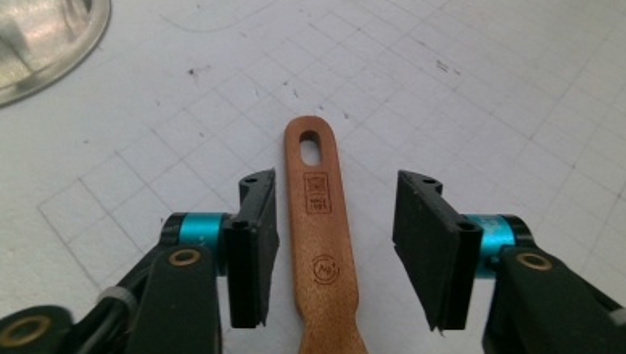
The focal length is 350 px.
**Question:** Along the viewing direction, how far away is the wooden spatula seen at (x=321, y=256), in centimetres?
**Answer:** The wooden spatula seen at (x=321, y=256) sits about 14 centimetres away.

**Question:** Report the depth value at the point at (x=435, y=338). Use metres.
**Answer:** It's roughly 0.14 metres from the lens.

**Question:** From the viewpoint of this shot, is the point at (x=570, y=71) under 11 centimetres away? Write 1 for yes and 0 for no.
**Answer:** 0

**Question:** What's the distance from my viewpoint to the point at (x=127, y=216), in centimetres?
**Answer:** Maybe 15 centimetres.

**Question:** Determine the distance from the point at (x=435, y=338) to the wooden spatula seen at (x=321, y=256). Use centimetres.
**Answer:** Around 5 centimetres.

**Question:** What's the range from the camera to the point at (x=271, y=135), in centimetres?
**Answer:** It's roughly 18 centimetres from the lens.

